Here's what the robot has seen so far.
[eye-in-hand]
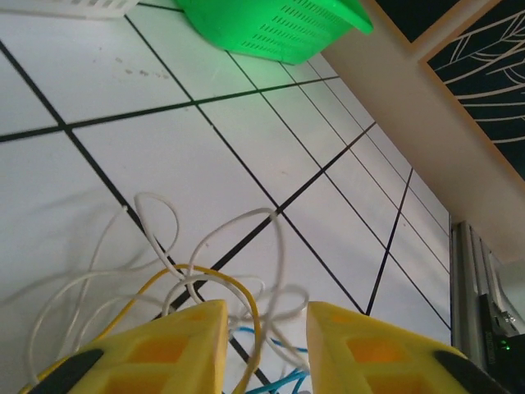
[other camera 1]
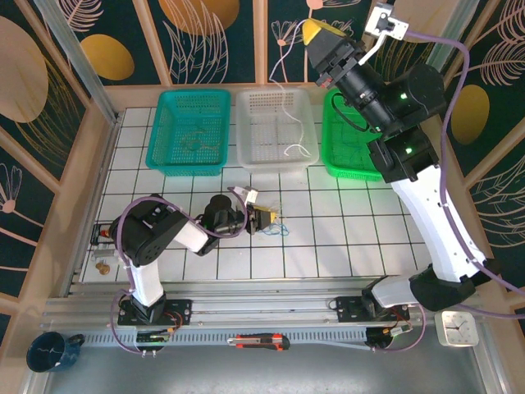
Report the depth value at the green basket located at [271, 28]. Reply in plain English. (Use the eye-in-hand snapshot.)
Somewhere near 29.6 centimetres.
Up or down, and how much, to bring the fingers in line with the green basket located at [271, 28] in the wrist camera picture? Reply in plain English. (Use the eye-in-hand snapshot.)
Go 8.1 centimetres up.
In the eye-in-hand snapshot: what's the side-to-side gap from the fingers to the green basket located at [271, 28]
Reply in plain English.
Roughly 0.7 centimetres to the right.
